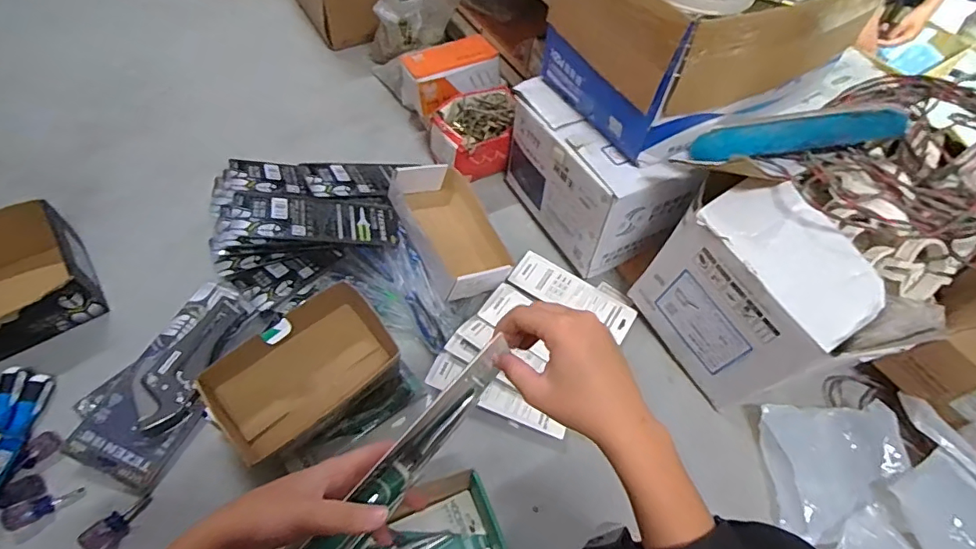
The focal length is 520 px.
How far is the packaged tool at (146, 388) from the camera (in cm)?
74.1
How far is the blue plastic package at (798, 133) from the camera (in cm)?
67.9
